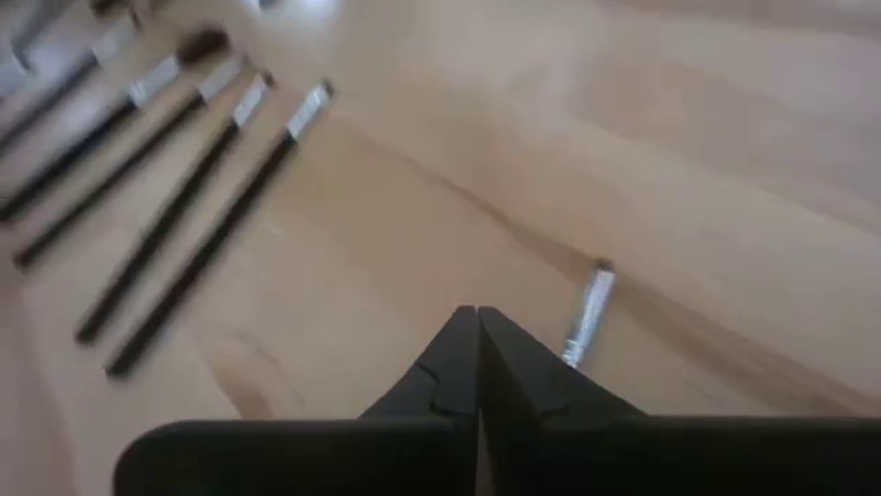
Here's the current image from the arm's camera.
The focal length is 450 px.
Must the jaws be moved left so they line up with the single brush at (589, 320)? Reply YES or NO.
NO.
